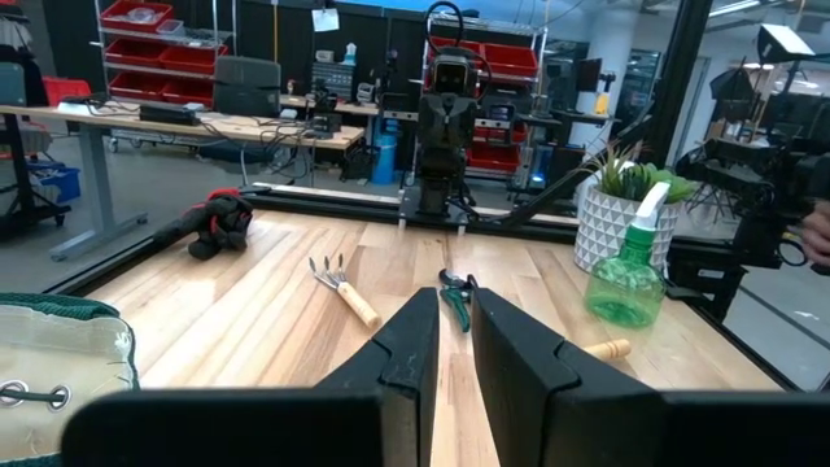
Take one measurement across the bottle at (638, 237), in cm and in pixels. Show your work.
Physical size ~ 16.6 cm
Endpoints: (617, 325), (651, 190)
Apparent size = sqrt((651 - 617)**2 + (325 - 190)**2) = 139 px
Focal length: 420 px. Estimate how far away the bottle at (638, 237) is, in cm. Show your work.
Distance from the camera = focal length * physical size / apparent size = 420 * 16.6 / 139 = 50.2 cm
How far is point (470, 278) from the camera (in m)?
0.54
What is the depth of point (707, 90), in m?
4.97
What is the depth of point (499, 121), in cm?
434.5
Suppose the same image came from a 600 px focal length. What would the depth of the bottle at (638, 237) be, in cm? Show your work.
Distance from the camera = focal length * physical size / apparent size = 600 * 16.6 / 139 = 71.7 cm
